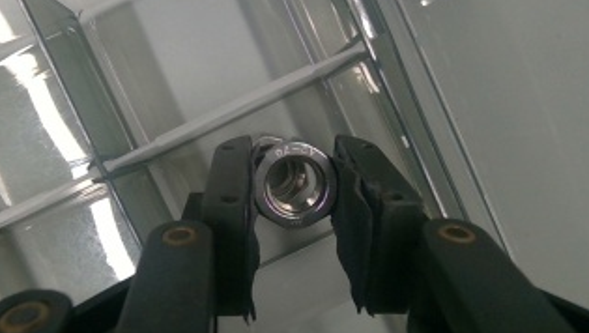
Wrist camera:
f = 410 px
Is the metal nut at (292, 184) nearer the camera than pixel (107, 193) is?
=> yes
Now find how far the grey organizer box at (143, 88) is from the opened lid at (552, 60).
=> They're about 13.2 centimeters apart.
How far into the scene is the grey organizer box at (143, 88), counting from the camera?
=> I'd say 12.2 centimeters.
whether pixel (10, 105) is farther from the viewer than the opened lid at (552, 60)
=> no
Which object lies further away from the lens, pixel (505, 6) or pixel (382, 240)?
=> Pixel (505, 6).
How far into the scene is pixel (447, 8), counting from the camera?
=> Estimated at 12.9 centimeters.
